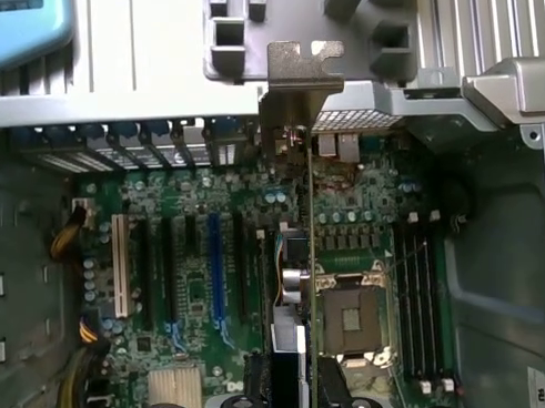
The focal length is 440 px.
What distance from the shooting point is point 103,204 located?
1.234ft

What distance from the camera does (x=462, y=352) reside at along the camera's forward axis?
38.5cm

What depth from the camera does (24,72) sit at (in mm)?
393

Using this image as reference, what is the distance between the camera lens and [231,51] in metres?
0.37

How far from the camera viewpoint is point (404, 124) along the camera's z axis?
357mm

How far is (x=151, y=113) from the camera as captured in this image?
0.775 ft

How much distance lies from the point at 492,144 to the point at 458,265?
0.404 feet

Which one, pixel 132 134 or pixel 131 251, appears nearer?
pixel 132 134

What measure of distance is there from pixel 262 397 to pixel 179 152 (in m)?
0.23

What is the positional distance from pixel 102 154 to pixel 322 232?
19.7 cm

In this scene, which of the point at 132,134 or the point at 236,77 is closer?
the point at 132,134

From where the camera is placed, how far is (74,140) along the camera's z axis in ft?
0.89

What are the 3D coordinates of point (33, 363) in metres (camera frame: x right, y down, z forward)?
(-0.162, 0.108, 0.288)

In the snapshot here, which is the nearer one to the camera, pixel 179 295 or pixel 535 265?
pixel 535 265

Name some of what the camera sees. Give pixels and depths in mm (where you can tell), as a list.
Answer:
- gpu (310, 267)
- CPU socket (352, 319): 389 mm

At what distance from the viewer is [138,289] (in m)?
0.37

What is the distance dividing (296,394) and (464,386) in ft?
1.07

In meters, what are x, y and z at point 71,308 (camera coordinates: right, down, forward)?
(-0.168, 0.088, 0.357)
